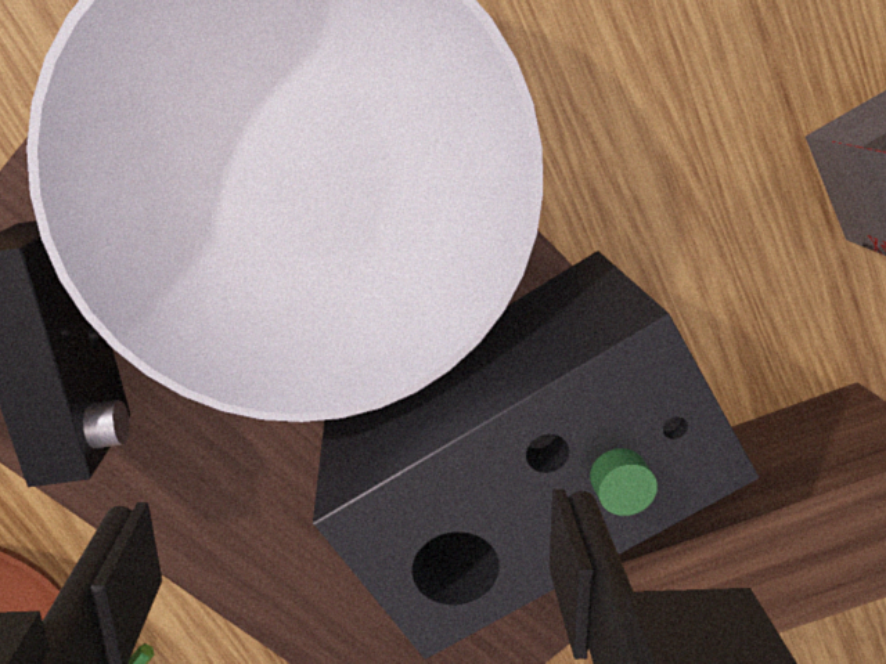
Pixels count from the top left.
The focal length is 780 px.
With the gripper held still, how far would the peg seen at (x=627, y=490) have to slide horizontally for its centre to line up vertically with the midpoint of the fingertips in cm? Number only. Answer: 10
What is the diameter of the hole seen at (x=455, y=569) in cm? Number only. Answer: 3
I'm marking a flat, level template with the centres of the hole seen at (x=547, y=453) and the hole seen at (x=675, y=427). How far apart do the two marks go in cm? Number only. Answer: 4
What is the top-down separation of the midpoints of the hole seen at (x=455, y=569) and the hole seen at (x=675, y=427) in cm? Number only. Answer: 9
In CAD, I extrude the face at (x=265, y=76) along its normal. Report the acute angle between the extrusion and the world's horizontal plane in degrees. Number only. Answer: 83
